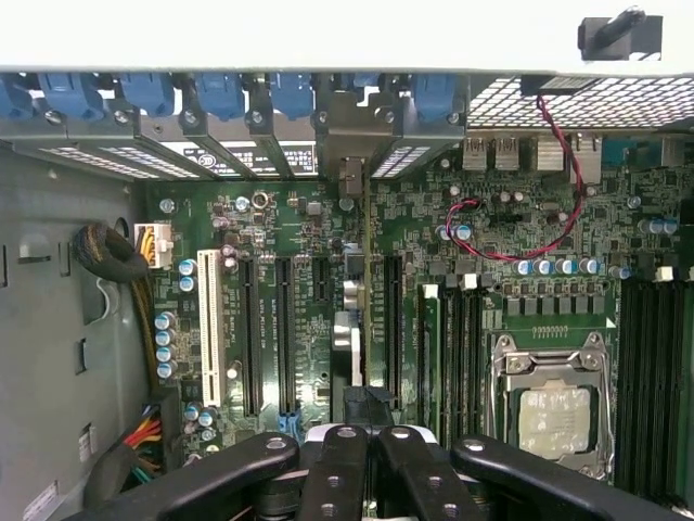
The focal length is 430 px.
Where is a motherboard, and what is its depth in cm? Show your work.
Position in the image: (483, 344)
Opposite edges: (155, 292), (657, 327)
Size in the image = sqrt((657 - 155)^2 + (327 - 292)^2) = 503 px
Actual size ≈ 29.6 cm
Distance from the camera = focal length * actual size / size in the image = 430 * 29.6 / 503 = 25.3 cm
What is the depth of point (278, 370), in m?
0.246
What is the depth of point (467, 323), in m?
0.249
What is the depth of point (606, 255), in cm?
25.3
